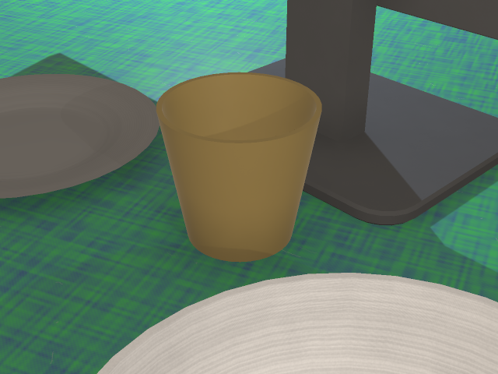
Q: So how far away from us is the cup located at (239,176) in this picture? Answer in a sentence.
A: The z-distance from the camera to the cup located at (239,176) is 0.360m.
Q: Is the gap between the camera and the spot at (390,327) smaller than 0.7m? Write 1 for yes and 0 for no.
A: 1
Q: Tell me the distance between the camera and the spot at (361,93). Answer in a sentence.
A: From the look of it, the spot at (361,93) is 0.491m from the camera.
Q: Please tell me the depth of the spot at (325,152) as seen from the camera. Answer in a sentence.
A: The estimated depth of the spot at (325,152) from the camera is 0.486m.
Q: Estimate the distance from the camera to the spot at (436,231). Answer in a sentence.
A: Along the camera's viewing axis, the spot at (436,231) is 0.425m out.
